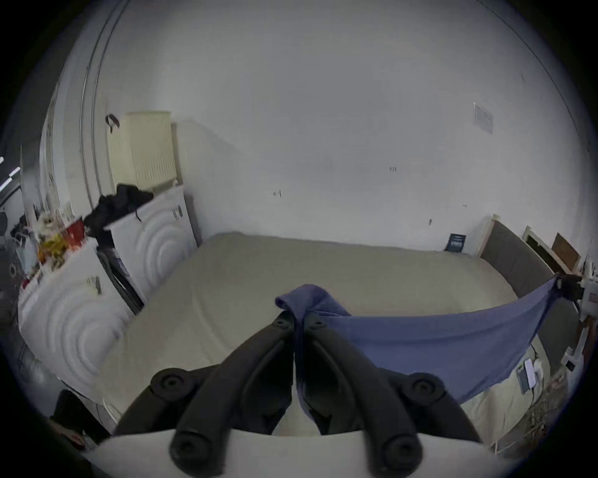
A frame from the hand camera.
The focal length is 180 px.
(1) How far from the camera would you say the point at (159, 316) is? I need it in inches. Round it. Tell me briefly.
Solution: Around 20 in.
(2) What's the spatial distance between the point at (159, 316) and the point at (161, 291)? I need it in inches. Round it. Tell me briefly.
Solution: My estimate is 6 in.
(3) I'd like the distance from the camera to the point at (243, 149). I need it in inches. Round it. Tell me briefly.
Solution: The point at (243, 149) sits about 35 in away.
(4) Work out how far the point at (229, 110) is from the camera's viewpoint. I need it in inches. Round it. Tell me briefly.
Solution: The point at (229, 110) sits about 31 in away.
